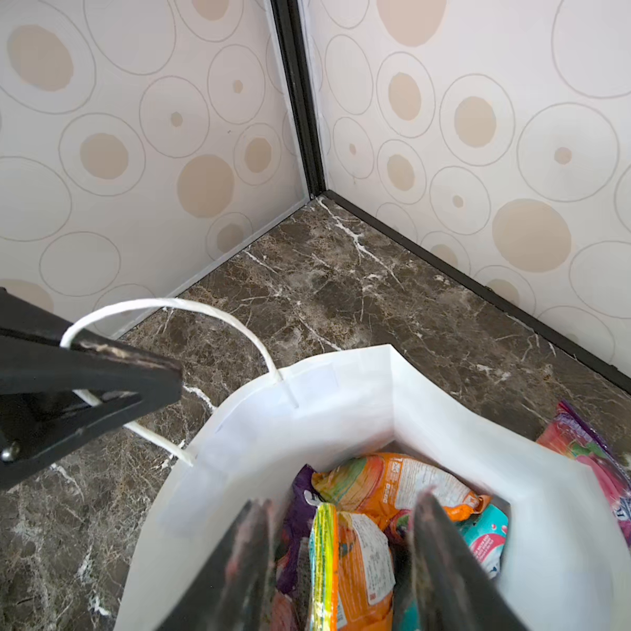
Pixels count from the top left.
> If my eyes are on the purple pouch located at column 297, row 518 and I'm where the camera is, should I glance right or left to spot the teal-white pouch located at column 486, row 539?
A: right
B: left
A
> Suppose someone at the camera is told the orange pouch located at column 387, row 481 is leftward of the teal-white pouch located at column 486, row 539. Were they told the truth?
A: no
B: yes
B
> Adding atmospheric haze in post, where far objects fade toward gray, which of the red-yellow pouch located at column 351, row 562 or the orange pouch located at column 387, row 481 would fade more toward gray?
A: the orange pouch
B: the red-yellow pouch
A
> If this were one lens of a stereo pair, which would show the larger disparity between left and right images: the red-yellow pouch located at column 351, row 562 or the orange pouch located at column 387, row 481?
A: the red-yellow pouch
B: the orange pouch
A
